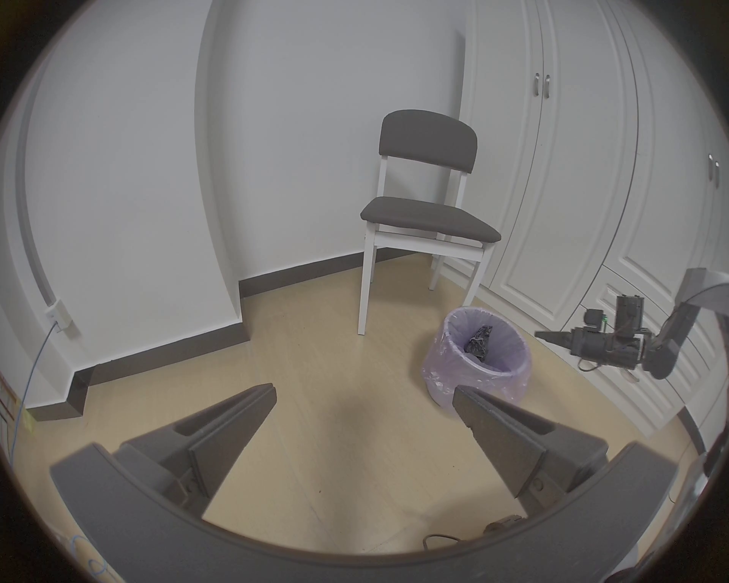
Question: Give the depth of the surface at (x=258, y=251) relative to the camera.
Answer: roughly 770 mm

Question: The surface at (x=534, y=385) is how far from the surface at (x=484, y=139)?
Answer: roughly 1044 mm

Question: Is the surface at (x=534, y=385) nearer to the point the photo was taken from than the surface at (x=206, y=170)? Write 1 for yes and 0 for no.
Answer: 0

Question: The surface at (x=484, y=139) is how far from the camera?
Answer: roughly 661 mm

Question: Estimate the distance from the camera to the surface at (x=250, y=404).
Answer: roughly 71 mm

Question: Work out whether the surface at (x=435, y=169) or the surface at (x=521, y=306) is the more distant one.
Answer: the surface at (x=435, y=169)

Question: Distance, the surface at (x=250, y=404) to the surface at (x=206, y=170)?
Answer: roughly 692 mm

